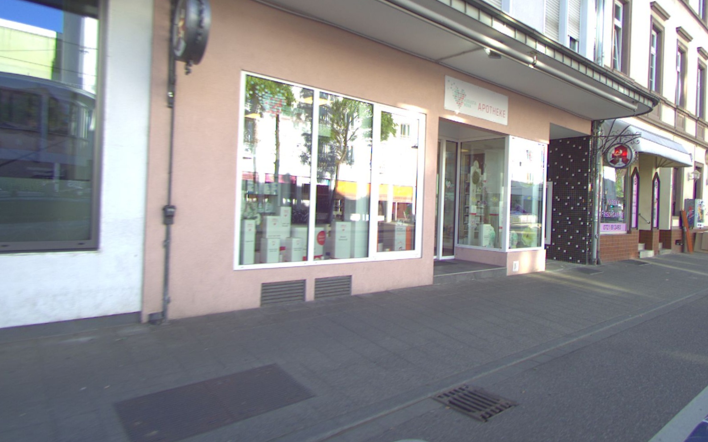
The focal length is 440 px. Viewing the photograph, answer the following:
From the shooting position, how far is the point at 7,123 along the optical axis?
4.09 meters

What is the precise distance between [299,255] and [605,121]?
9.40 meters

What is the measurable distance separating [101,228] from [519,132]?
7501 millimetres

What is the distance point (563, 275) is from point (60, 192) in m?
8.60

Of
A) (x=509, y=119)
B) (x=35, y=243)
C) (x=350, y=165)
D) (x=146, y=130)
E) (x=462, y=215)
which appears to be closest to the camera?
(x=35, y=243)

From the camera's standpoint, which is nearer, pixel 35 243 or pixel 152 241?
pixel 35 243

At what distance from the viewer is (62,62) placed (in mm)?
4536

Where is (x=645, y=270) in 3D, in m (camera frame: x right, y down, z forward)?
(6.88, 1.11, 10.36)

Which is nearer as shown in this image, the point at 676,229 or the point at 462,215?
the point at 462,215

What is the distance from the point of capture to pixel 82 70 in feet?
15.2

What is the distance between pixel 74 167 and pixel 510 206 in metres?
8.14

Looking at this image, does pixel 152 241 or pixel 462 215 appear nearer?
pixel 152 241

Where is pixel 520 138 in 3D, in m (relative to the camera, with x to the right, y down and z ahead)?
(3.82, -1.81, 9.96)

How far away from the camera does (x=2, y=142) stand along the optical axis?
13.4ft

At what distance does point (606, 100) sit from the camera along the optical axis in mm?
9335

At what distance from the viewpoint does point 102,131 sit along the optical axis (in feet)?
13.9

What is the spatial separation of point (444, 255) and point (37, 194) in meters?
7.31

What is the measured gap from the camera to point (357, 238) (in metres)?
6.41

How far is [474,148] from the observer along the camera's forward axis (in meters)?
11.0

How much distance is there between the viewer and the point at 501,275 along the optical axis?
841 centimetres

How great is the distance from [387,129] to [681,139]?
1091 centimetres

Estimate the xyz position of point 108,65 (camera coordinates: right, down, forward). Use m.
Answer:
(-2.34, -1.43, 4.20)

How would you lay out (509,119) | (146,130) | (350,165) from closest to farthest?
(146,130)
(350,165)
(509,119)
